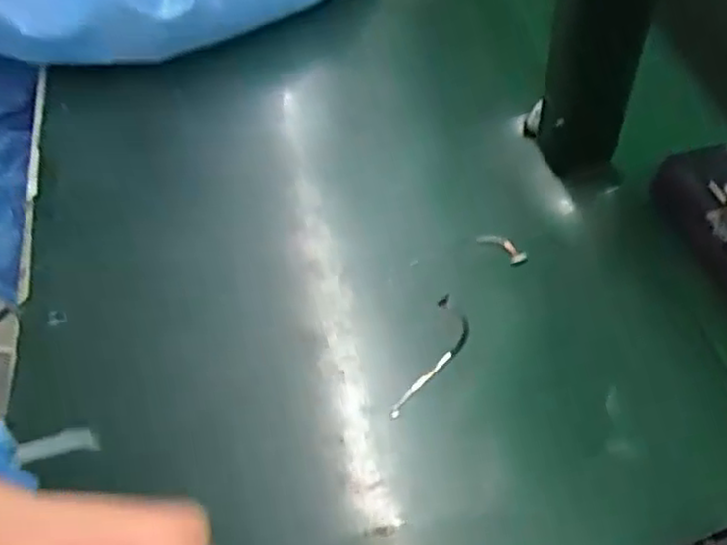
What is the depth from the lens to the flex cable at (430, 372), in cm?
41.1
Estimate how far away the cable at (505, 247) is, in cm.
46.0
